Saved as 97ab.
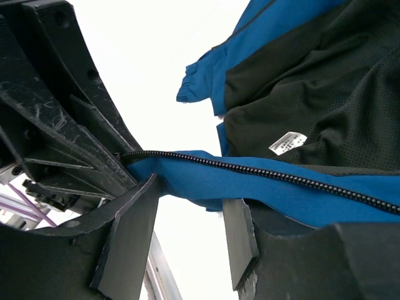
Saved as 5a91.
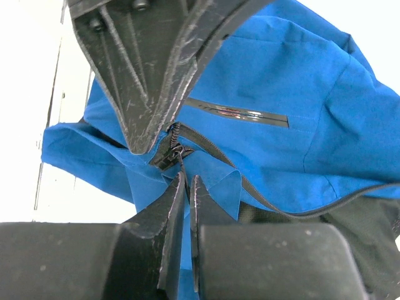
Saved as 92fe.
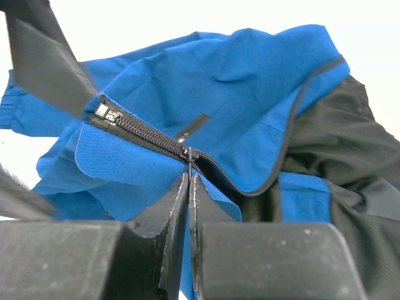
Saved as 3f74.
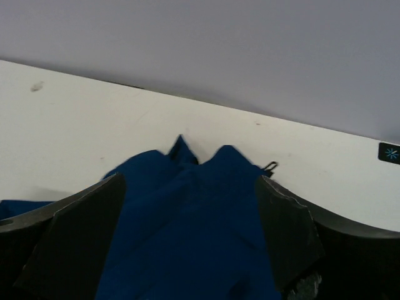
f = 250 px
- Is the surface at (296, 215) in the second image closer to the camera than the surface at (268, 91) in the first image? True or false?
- true
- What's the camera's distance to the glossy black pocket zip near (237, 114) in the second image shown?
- 13.0 in
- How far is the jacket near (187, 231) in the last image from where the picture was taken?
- 13.4 in
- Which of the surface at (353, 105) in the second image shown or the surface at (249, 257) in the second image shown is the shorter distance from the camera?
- the surface at (249, 257) in the second image shown
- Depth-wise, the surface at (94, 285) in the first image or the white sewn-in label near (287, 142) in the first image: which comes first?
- the surface at (94, 285) in the first image
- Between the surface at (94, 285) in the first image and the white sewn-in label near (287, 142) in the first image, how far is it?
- 9.8 in
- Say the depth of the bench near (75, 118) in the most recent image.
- 20.5 in
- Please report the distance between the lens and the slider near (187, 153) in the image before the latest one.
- 5.9 in
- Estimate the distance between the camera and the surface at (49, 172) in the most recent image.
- 18.8 in
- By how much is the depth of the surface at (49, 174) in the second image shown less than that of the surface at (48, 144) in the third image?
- 4.0 in
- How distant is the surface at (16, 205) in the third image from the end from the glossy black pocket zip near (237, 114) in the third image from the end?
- 11.8 in
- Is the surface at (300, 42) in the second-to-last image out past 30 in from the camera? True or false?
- false
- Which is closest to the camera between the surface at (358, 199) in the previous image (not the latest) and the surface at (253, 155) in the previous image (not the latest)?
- the surface at (358, 199) in the previous image (not the latest)
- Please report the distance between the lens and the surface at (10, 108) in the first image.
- 5.1 in
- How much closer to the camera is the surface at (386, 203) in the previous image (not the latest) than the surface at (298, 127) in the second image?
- 3.8 in
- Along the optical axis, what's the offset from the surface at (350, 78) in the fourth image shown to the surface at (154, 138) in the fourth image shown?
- 5.9 in
